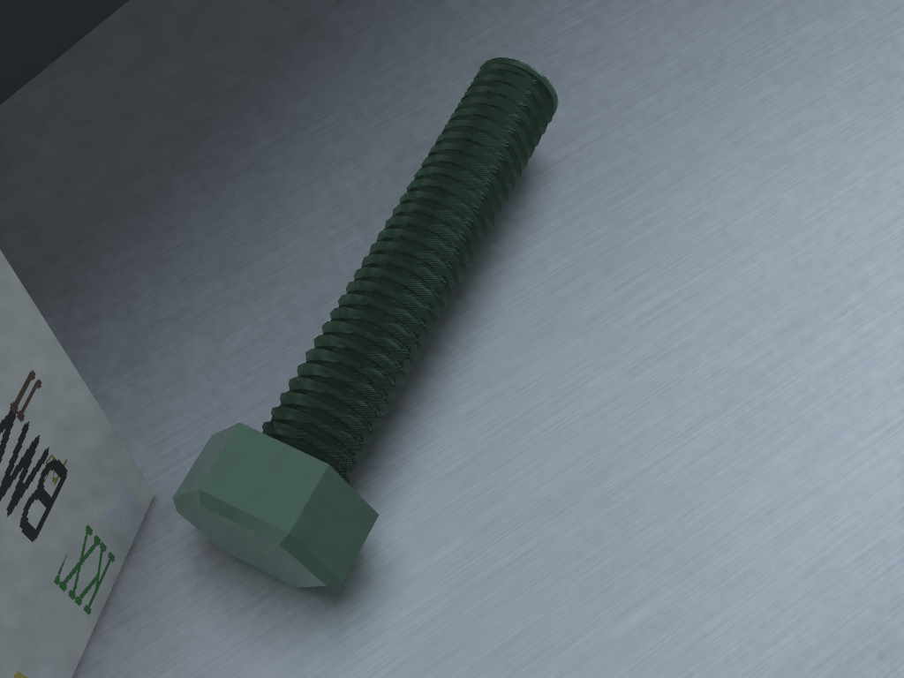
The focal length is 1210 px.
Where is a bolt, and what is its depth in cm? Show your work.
Location: (367, 348)
Edge pixels: (244, 561), (546, 77)
Span in pixels = sqrt((546 - 244)**2 + (561 - 77)**2) = 570 px
Actual span ~ 11.9 cm
Depth = focal length * actual span / span in pixels = 1210 * 11.9 / 570 = 25.3 cm
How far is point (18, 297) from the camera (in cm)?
16.6
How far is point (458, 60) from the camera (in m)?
0.292
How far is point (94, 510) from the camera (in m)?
0.213
